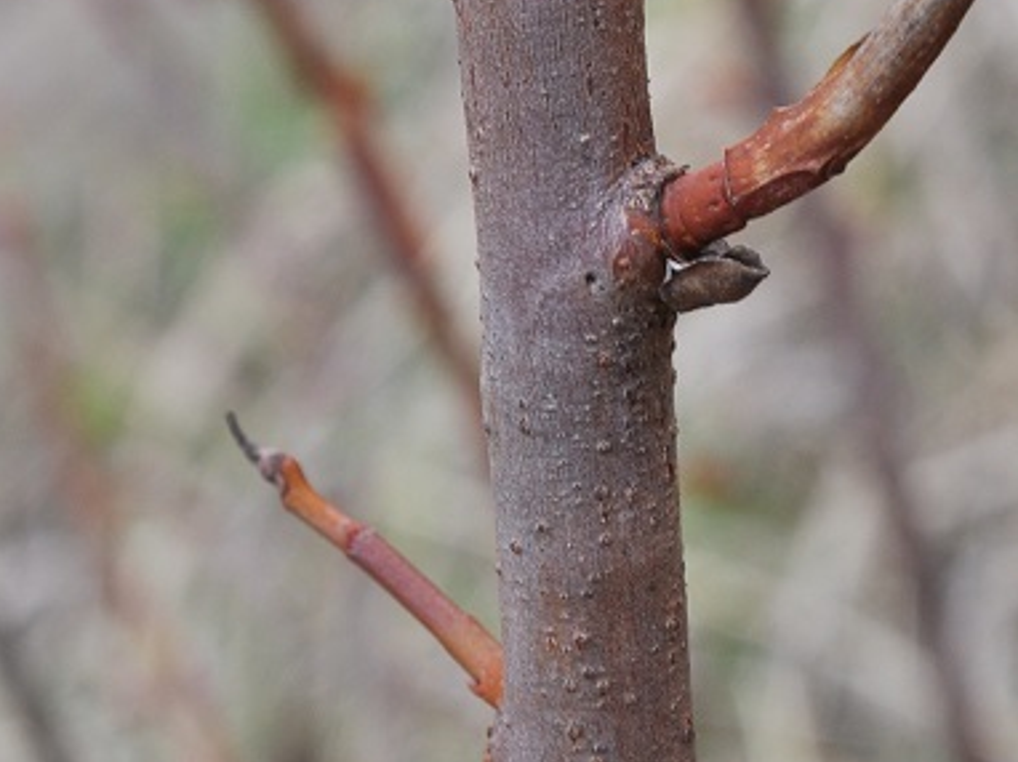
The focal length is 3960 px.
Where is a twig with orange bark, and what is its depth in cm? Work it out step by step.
Position in the image: (382, 566)
Edge pixels: (227, 422), (505, 680)
Apparent span = √((505 − 227)² + (680 − 422)²) = 379 px
Physical span ≈ 2.6 cm
Distance = focal length × physical span ÷ apparent span = 3960 × 2.6 ÷ 379 = 27.2 cm
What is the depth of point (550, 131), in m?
0.25
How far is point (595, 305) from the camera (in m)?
0.25
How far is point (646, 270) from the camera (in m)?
0.25
